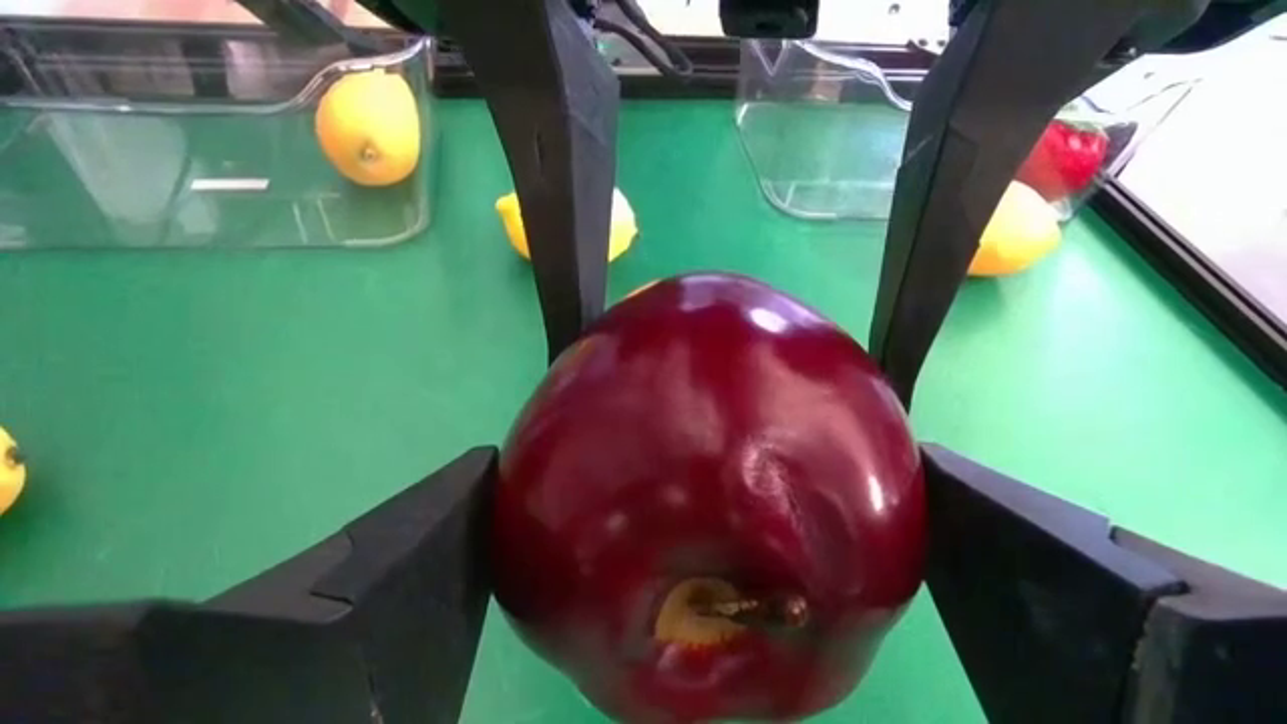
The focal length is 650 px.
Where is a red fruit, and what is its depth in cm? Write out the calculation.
Pixel: (708, 544)
Edge pixels: (497, 497), (922, 497)
Span in the image = 922 − 497 = 425 px
Actual span ≈ 5.8 cm
Distance from the camera = focal length × actual span / span in the image = 650 × 5.8 / 425 = 8.9 cm
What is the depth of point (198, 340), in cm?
29.6
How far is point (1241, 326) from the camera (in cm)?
38.4
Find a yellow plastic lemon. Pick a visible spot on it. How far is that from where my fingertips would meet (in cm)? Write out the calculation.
Where the fingertips would meet: pixel (720, 472), depth ≈ 10.9 cm
Yellow plastic lemon: pixel (369, 113), depth ≈ 33.1 cm
Forward = object depth − fingertip depth = 33.1 − 10.9 = 22.2 cm
Right of the fingertips ≈ -15.9 cm
Down from the fingertips ≈ -14.6 cm
Distance = √(forward² + right² + down²) = √(22.2² + (-15.9)² + (-14.6)²) = 31.0 cm
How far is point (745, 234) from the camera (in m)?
0.397
